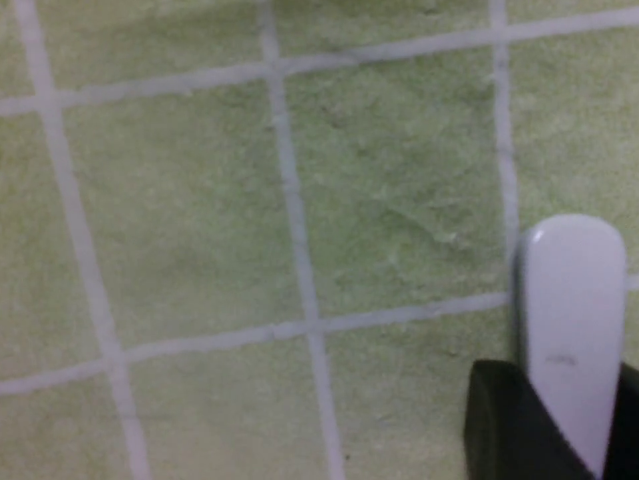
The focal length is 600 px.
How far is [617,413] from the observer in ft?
0.351

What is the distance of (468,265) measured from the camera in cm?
10.4

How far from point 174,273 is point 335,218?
0.095 feet

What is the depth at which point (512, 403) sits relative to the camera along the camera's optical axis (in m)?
0.099

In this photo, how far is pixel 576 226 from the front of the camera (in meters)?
0.102

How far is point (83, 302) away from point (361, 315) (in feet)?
0.157

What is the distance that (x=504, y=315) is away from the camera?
10.7 cm

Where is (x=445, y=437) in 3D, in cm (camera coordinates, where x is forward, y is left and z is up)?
(11.0, -2.3, -3.6)

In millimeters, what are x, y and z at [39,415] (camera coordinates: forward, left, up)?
(107, 50, -31)

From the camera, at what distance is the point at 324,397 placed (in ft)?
0.353

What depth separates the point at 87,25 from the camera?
97 millimetres

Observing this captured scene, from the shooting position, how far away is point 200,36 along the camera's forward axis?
0.319 ft

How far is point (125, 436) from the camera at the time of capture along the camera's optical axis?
10.8cm

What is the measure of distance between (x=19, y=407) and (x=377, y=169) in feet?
0.247

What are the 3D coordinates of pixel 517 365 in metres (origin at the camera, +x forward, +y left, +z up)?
(0.109, -0.036, -0.023)

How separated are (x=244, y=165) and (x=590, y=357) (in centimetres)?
6.8

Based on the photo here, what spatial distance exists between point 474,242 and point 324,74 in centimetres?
3.8

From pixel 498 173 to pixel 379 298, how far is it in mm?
29
